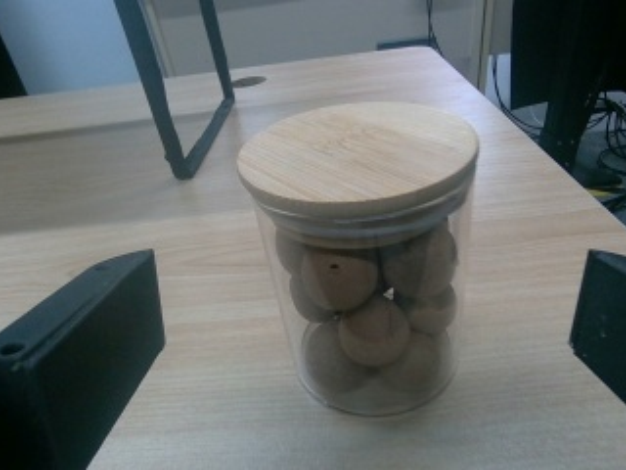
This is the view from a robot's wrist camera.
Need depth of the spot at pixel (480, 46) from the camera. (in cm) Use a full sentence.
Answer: Relative to the camera, the spot at pixel (480, 46) sits at a depth of 160.5 cm.
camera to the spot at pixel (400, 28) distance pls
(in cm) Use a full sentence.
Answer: Relative to the camera, the spot at pixel (400, 28) sits at a depth of 158.6 cm.
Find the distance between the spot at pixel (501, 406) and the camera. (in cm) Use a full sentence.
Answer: Relative to the camera, the spot at pixel (501, 406) sits at a depth of 15.3 cm.
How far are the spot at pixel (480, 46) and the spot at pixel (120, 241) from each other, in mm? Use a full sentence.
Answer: Measured in 3D, the distance from the spot at pixel (480, 46) to the spot at pixel (120, 241) is 1700 mm.
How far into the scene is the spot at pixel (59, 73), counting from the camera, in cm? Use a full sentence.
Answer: The spot at pixel (59, 73) lies at roughly 168.3 cm from the camera.
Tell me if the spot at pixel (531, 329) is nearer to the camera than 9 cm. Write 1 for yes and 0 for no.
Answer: 0
